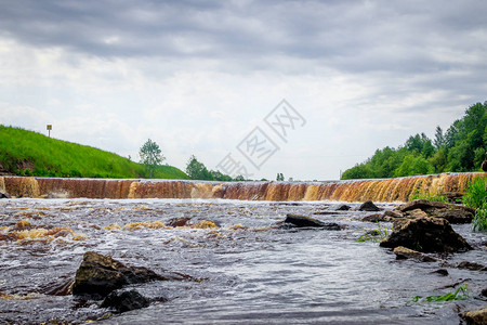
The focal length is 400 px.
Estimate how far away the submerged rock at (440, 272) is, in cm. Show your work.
Opposite edges: (430, 272), (448, 274)
True size ≈ 27.9 cm
Size in the image = sqrt((448 - 430)^2 + (274 - 272)^2) = 18 px
Depth = focal length * true size / size in the image = 400 * 27.9 / 18 = 620.0 cm
